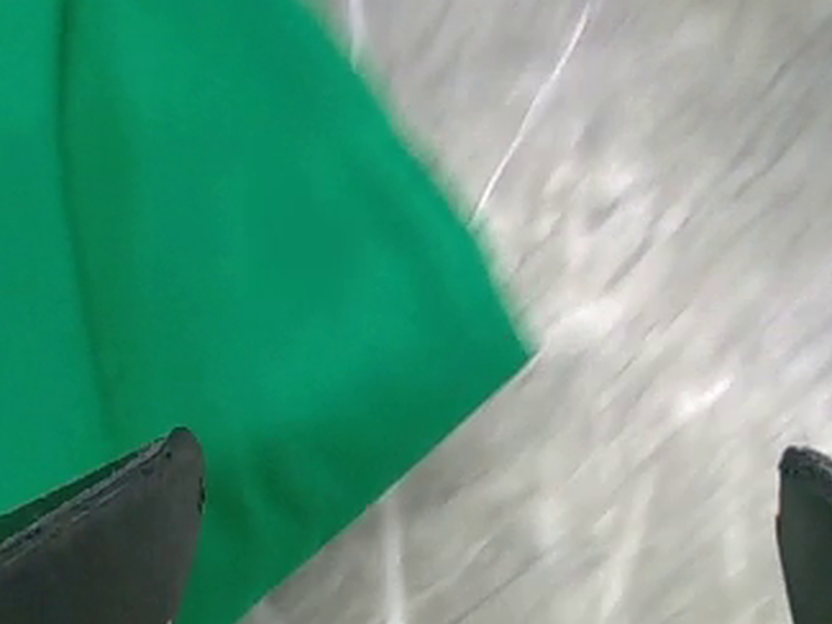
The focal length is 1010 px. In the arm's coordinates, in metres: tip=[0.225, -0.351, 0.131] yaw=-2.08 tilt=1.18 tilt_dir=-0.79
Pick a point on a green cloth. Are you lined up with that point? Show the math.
Green cloth: at (65, 198)
Spot straight below the gripper: (260, 499)
Offset right in the picture ~ -0.049 m
Offset up in the picture ~ 0.064 m
Picture right, in the arm's axes = (cos(yaw), sin(yaw)) = (cos(-2.08), sin(-2.08)) = (-0.487, -0.873)
Picture up, in the arm's axes = (-sin(yaw), cos(yaw)) = (0.873, -0.487)
Move = offset right * picture right + offset up * picture up = -0.049 * (-0.487, -0.873) + 0.064 * (0.873, -0.487) = (0.080, 0.012) m
Target = tip + move = (0.225, -0.351) + (0.080, 0.012) = (0.305, -0.339) m
Length of the move = sqrt(0.080**2 + 0.012**2) = 0.081 m
Lined up (within 0.02 m)? 0.081 >= 0.02, so no
